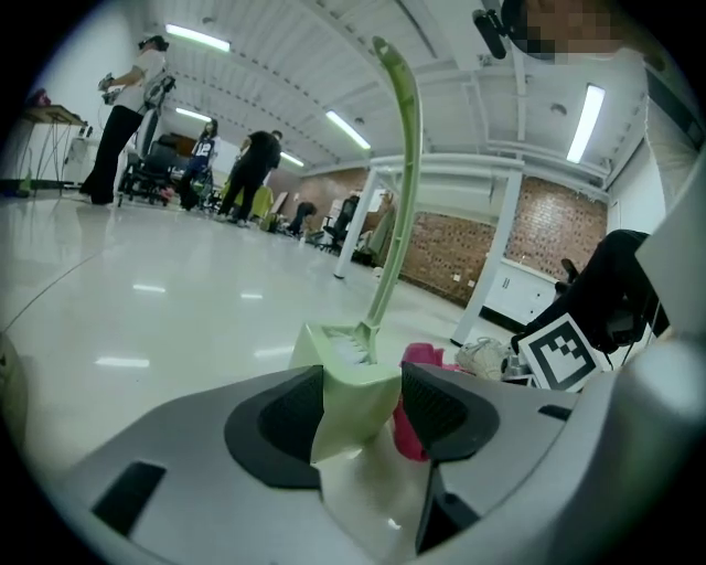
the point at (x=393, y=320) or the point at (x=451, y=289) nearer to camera point at (x=393, y=320)
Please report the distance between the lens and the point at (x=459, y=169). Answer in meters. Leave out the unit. 0.58
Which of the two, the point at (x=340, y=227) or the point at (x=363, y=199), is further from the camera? point at (x=340, y=227)
